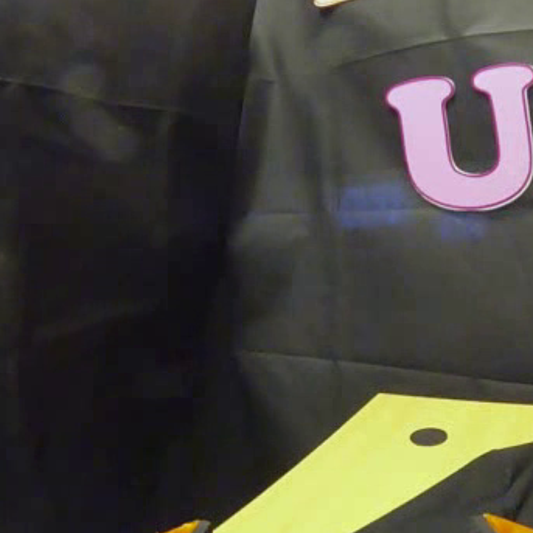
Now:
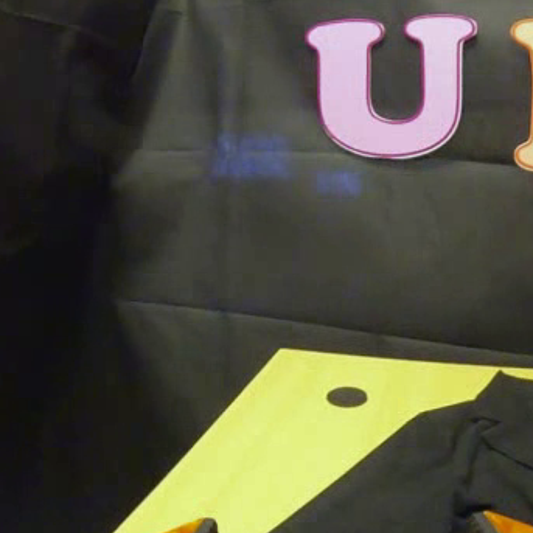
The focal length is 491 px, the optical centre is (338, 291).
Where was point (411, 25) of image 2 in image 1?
[477, 78]
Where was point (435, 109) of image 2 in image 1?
[511, 159]
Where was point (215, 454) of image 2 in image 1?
[294, 487]
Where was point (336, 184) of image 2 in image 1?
[429, 237]
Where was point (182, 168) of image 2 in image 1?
[290, 230]
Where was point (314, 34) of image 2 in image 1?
[392, 95]
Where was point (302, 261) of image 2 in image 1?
[404, 311]
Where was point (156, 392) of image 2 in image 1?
[273, 434]
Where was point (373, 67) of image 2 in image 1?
[449, 122]
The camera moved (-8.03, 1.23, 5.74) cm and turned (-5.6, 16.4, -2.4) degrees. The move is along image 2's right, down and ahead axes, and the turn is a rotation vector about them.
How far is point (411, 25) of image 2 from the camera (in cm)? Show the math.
In image 1: (477, 78)
Lens distortion: too large to triangulate
Depth by eye ~ 74.9 cm
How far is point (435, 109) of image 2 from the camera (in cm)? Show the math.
In image 1: (511, 159)
Lens distortion: too large to triangulate
Depth by eye ~ 77.9 cm
